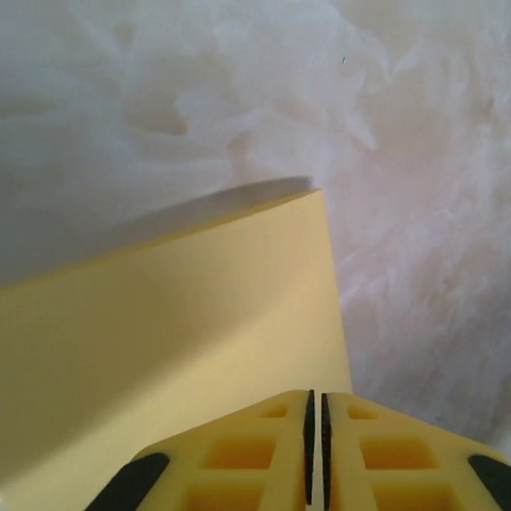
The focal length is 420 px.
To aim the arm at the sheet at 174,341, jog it 3.6 centimeters to the left and 0.8 centimeters up.
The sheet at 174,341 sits 10.4 centimeters from the camera.
